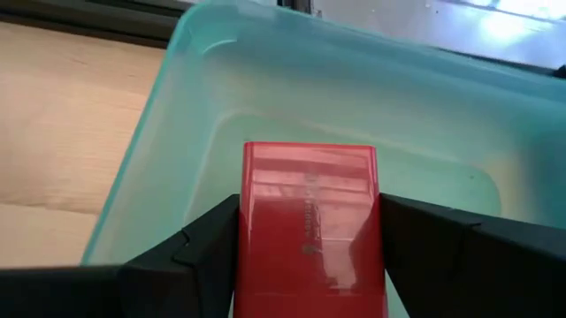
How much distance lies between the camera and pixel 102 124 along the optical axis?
150mm

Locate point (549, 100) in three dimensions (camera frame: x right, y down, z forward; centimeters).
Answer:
(12.4, -2.7, 13.2)

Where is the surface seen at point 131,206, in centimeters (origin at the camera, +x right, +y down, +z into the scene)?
(-7.3, 2.4, 13.8)

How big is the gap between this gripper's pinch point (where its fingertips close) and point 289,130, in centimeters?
6.3

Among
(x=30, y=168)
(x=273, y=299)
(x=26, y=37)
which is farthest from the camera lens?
(x=26, y=37)

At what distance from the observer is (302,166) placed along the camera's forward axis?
3.57 inches

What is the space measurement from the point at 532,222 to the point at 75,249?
0.229m

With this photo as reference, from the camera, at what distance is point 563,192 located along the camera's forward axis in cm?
14.0

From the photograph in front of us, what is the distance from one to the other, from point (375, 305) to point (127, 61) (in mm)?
173

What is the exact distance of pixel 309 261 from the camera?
0.083m

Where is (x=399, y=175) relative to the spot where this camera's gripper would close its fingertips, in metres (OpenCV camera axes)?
(0.055, -0.009, 0.051)

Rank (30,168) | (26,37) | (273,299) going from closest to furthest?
(273,299) < (30,168) < (26,37)

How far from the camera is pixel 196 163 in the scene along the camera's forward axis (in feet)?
0.488

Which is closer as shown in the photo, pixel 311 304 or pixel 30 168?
pixel 311 304

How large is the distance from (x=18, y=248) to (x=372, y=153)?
0.511ft

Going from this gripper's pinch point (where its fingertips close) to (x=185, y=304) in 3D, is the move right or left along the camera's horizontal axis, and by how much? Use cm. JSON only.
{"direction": "left", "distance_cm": 2.9}

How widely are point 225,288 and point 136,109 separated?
0.118 meters

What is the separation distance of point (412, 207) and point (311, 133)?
0.300 feet

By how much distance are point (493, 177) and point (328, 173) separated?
0.431 ft

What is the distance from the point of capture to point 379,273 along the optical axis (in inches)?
3.30

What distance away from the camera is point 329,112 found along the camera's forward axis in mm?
166

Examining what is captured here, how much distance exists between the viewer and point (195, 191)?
144 mm

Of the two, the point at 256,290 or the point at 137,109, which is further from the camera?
the point at 137,109

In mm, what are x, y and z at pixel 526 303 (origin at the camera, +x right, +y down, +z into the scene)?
(38, 23, 44)

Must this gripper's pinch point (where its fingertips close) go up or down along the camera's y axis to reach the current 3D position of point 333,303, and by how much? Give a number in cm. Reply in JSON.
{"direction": "down", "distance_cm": 2.2}

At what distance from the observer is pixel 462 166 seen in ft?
0.544

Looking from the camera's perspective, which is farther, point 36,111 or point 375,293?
point 36,111
